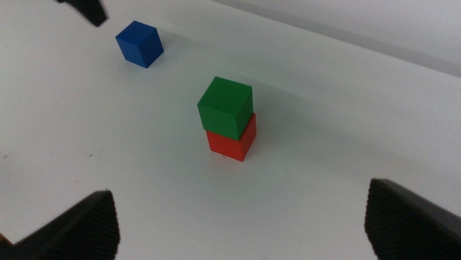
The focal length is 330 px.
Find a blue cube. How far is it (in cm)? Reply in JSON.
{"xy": [140, 43], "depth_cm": 53.0}
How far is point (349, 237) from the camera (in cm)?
37.9
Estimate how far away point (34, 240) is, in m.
0.084
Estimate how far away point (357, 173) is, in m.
0.424
